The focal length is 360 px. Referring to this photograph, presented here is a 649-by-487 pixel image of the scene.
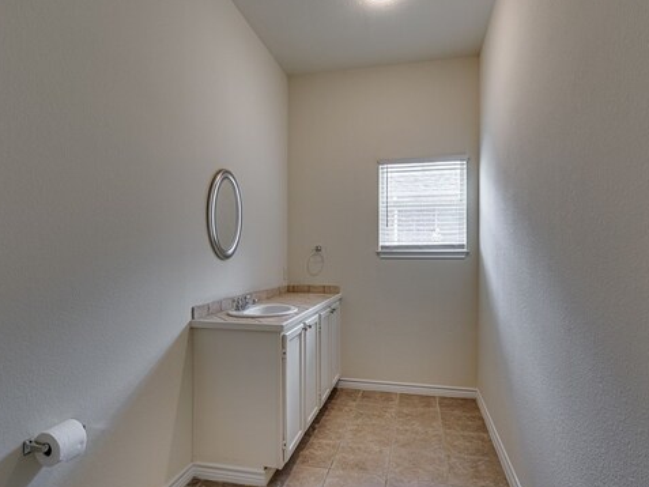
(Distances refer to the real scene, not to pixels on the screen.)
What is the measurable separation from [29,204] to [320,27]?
7.92 ft

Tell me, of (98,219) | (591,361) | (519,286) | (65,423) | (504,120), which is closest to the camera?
(591,361)

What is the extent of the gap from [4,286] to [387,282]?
2681mm

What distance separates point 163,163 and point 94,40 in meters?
0.57

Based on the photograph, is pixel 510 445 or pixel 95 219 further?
pixel 510 445

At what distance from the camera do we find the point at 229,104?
8.19 feet

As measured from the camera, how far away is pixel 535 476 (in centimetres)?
152

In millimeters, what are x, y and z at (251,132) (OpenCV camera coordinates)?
(-566, -855, 2800)

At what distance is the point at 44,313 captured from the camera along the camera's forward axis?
124 centimetres

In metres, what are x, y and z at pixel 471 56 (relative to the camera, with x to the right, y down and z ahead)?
(1.29, -1.64, 3.15)

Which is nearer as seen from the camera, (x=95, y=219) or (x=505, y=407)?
(x=95, y=219)

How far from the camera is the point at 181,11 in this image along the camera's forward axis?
2.01 m

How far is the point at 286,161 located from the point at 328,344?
179 centimetres

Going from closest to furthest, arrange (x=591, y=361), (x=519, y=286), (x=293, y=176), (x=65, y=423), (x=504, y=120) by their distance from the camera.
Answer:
(x=591, y=361)
(x=65, y=423)
(x=519, y=286)
(x=504, y=120)
(x=293, y=176)

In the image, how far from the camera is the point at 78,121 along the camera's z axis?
1386 millimetres

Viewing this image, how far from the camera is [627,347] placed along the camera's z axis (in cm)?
86

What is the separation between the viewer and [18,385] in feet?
3.77

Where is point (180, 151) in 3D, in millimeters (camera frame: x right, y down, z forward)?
(-784, -498, 1976)

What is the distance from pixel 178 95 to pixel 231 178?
637 mm

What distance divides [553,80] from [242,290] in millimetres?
2162

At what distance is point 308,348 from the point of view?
7.69 ft

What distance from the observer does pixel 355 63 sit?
3308 millimetres

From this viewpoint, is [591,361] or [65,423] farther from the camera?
[65,423]
